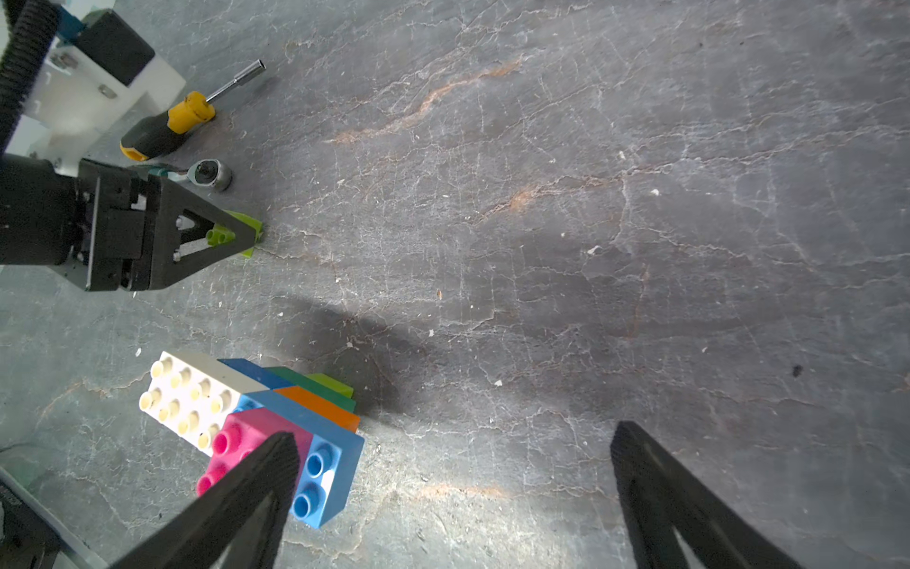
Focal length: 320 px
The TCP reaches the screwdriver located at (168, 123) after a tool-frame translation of 0.299 m to the left, 0.071 m up and 0.302 m forward.
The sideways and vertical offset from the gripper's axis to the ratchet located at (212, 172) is 0.228 m to the left and 0.033 m up.
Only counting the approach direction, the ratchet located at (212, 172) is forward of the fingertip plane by 0.249 m.
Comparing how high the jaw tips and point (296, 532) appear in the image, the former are higher.
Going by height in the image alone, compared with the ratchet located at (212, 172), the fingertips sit lower.
